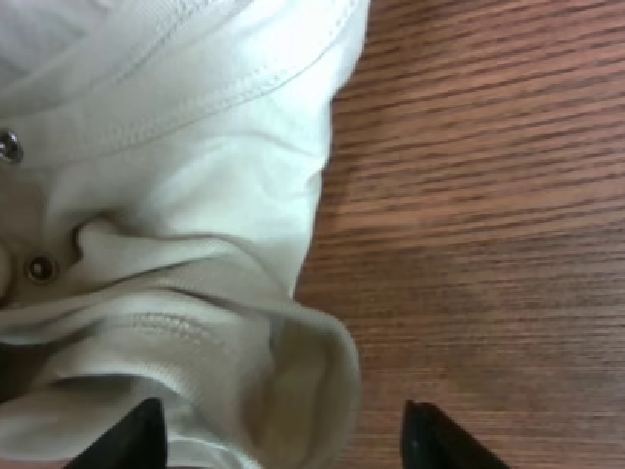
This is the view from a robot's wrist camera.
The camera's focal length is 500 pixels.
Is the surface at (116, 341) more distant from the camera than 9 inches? no
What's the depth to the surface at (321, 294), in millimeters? around 136 millimeters
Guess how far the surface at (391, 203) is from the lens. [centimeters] around 12.4 centimeters
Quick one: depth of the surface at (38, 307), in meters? around 0.114 meters
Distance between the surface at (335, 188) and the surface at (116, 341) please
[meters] around 0.063 meters
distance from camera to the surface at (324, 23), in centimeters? around 9.3 centimeters
